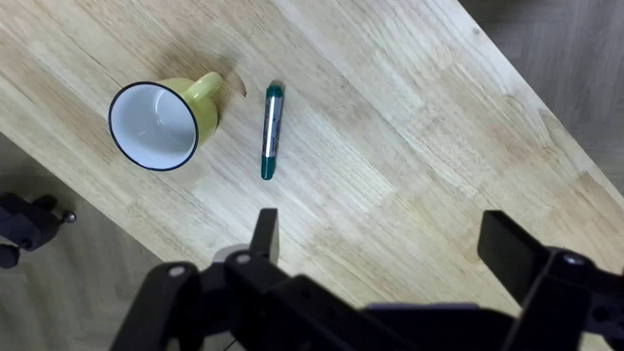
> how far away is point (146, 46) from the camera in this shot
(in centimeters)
44.6
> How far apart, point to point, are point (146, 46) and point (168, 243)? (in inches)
10.7
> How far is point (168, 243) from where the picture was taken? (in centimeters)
54.5
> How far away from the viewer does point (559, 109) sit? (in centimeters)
109.7
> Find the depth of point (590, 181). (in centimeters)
45.5
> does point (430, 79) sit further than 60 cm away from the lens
No.
